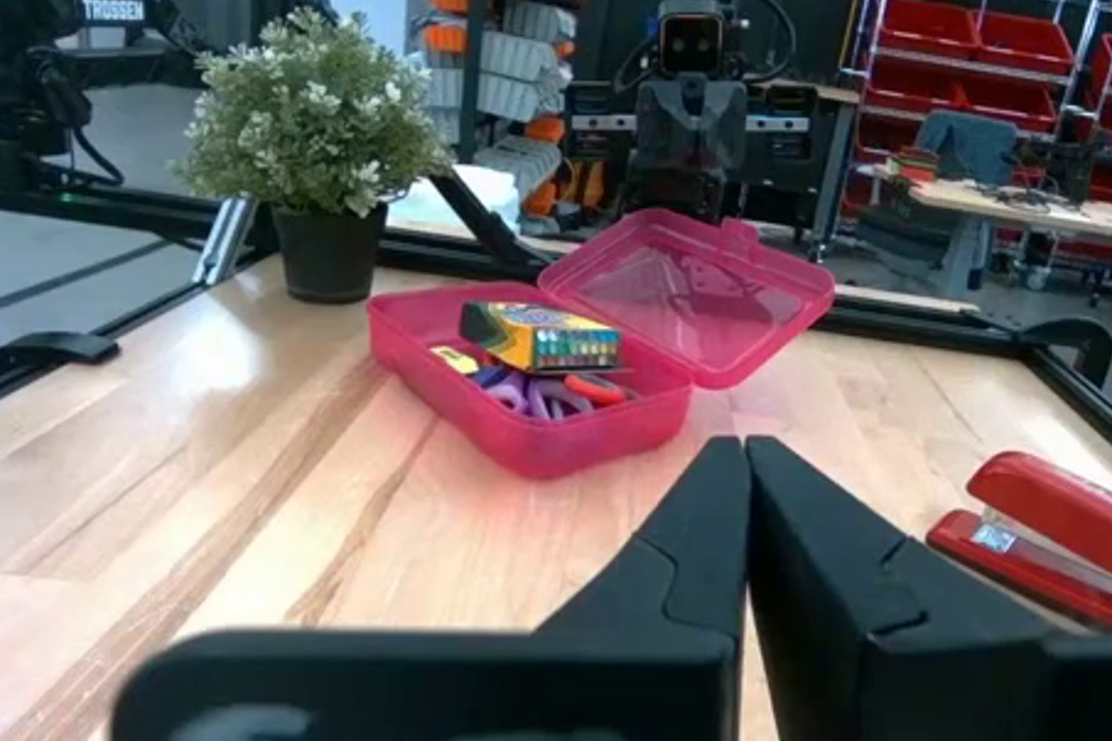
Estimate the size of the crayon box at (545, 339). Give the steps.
Actual size ≈ 11.2 cm
Edges: (461, 333), (620, 346)
Size in pixels = √((620 − 461)² + (346 − 333)²) = 160 px
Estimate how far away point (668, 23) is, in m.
0.564
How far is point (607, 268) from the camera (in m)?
0.655
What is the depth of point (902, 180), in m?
2.713
